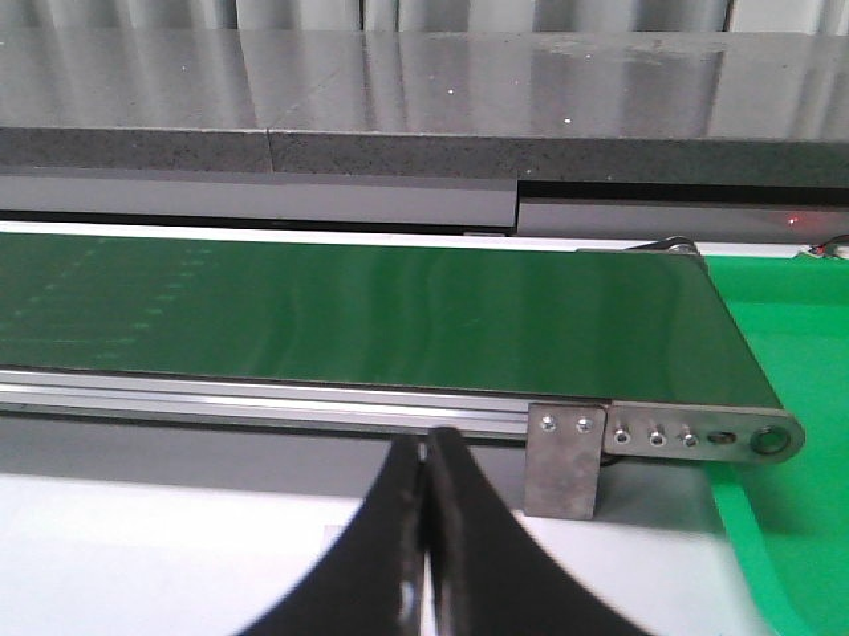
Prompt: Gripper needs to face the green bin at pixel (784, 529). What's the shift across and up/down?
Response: Right: 16.6 cm; down: 13.4 cm.

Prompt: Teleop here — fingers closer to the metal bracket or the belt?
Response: The metal bracket.

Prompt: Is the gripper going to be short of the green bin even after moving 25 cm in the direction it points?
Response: No.

